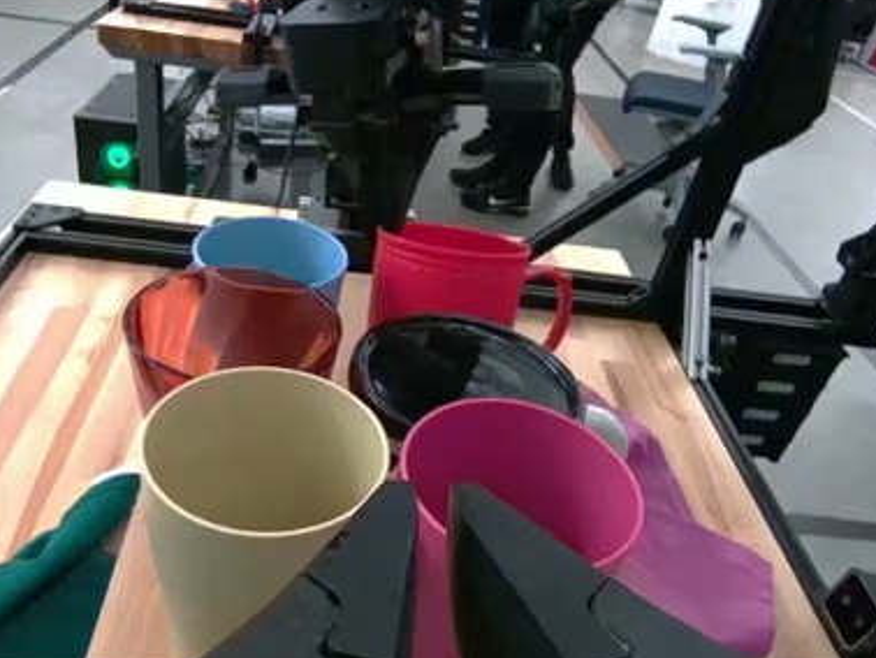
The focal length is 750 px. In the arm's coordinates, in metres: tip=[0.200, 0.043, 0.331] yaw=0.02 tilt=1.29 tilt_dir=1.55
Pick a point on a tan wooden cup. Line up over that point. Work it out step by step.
Tan wooden cup: at (263, 441)
Spot straight below the gripper: below the image
Offset right in the image ≈ -0.038 m
Offset up in the image ≈ 0.126 m
Image right, in the arm's axes = (cos(yaw), sin(yaw)) = (cos(0.02), sin(0.02)) = (1.000, 0.020)
Image up, in the arm's axes = (-sin(yaw), cos(yaw)) = (-0.020, 1.000)
Move = offset right * image right + offset up * image up = -0.038 * (1.000, 0.020) + 0.126 * (-0.020, 1.000) = (-0.041, 0.125) m
New position = tip + move = (0.200, 0.043) + (-0.041, 0.125) = (0.159, 0.168) m
Length of the move = sqrt((-0.041)^2 + 0.125^2) = 0.132 m
Lined up before the move (within 0.02 m)? 0.132 >= 0.02, so no
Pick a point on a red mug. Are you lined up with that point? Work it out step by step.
Red mug: at (448, 269)
Spot straight below the gripper: below the image
Offset right in the image ≈ 0.042 m
Offset up in the image ≈ 0.284 m
Image right, in the arm's axes = (cos(yaw), sin(yaw)) = (cos(0.02), sin(0.02)) = (1.000, 0.020)
Image up, in the arm's axes = (-sin(yaw), cos(yaw)) = (-0.020, 1.000)
Move = offset right * image right + offset up * image up = 0.042 * (1.000, 0.020) + 0.284 * (-0.020, 1.000) = (0.036, 0.285) m
New position = tip + move = (0.200, 0.043) + (0.036, 0.285) = (0.236, 0.328) m
Length of the move = sqrt(0.036^2 + 0.285^2) = 0.287 m
Lined up (within 0.02 m)? 0.287 >= 0.02, so no
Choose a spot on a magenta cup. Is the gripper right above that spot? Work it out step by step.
Magenta cup: at (504, 443)
Spot straight below the gripper: below the image
Offset right in the image ≈ 0.044 m
Offset up in the image ≈ 0.120 m
Image right, in the arm's axes = (cos(yaw), sin(yaw)) = (cos(0.02), sin(0.02)) = (1.000, 0.020)
Image up, in the arm's axes = (-sin(yaw), cos(yaw)) = (-0.020, 1.000)
Move = offset right * image right + offset up * image up = 0.044 * (1.000, 0.020) + 0.120 * (-0.020, 1.000) = (0.042, 0.121) m
New position = tip + move = (0.200, 0.043) + (0.042, 0.121) = (0.242, 0.164) m
Length of the move = sqrt(0.042^2 + 0.121^2) = 0.128 m
Lined up (within 0.02 m)? 0.128 >= 0.02, so no
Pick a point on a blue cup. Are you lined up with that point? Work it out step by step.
Blue cup: at (279, 244)
Spot straight below the gripper: below the image
Offset right in the image ≈ -0.049 m
Offset up in the image ≈ 0.291 m
Image right, in the arm's axes = (cos(yaw), sin(yaw)) = (cos(0.02), sin(0.02)) = (1.000, 0.020)
Image up, in the arm's axes = (-sin(yaw), cos(yaw)) = (-0.020, 1.000)
Move = offset right * image right + offset up * image up = -0.049 * (1.000, 0.020) + 0.291 * (-0.020, 1.000) = (-0.055, 0.290) m
New position = tip + move = (0.200, 0.043) + (-0.055, 0.290) = (0.145, 0.333) m
Length of the move = sqrt((-0.055)^2 + 0.290^2) = 0.295 m
Lined up (within 0.02 m)? 0.295 >= 0.02, so no
